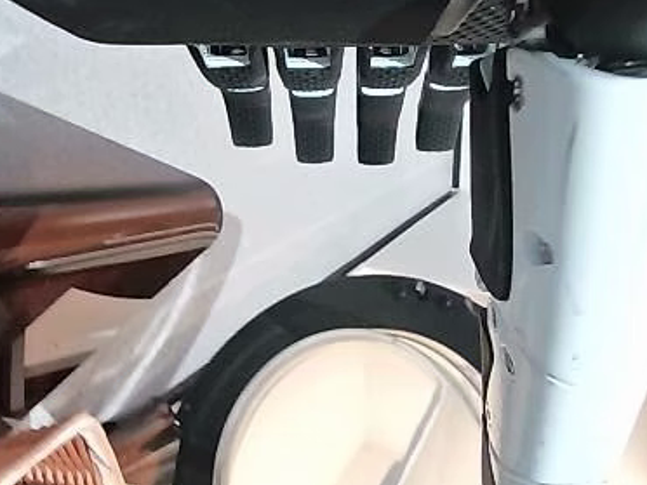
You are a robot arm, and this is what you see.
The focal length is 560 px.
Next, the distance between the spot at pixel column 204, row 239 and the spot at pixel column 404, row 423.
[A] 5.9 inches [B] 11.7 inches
[B]
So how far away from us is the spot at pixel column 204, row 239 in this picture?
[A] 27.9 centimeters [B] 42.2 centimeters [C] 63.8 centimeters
[B]
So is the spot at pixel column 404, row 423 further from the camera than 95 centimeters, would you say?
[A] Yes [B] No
[B]
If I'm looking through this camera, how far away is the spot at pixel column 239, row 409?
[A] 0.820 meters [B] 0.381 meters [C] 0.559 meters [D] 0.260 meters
[C]
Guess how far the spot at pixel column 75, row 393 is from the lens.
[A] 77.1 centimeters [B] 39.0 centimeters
[A]
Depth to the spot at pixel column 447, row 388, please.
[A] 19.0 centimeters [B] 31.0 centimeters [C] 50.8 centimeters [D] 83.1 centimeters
[C]
